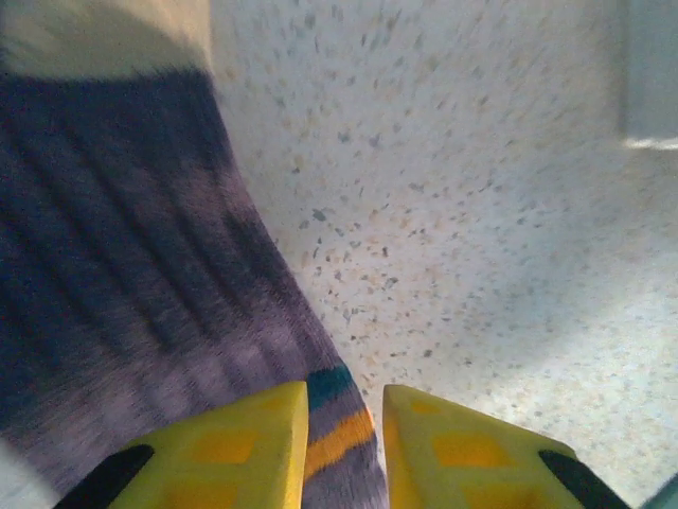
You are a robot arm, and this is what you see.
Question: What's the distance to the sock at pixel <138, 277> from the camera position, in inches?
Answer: I'd estimate 4.2 in.

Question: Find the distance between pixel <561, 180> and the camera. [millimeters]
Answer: Close to 189 mm.

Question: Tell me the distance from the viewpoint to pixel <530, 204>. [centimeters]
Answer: 18.1 cm or so.

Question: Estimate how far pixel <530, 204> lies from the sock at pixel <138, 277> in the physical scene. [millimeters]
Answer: Approximately 158 mm.

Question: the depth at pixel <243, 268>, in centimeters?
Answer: Approximately 12.1 cm.

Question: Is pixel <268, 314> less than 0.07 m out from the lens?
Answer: no

